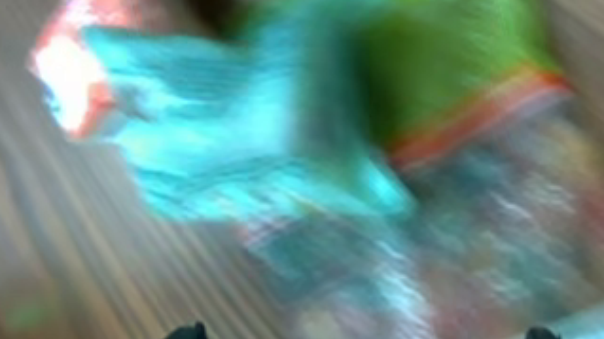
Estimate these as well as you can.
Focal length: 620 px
[request] How far away does pixel (275, 271) sit from the point where this was shot?
[reply] 8.9 inches
[request] Distance of pixel (464, 0) from the lens?
[reply] 7.0 inches
[request] Camera-to-pixel (593, 65) range?
[reply] 6.8 inches
[request] closer one? pixel (595, 307) / pixel (409, 218)
[reply] Pixel (595, 307)
[request] Is pixel (387, 279) farther from the camera than pixel (38, 27), or is it the other way around?
[reply] Pixel (38, 27)
[request] I'm wondering how far pixel (38, 27) is from pixel (409, 218).
[reply] 9.3 inches
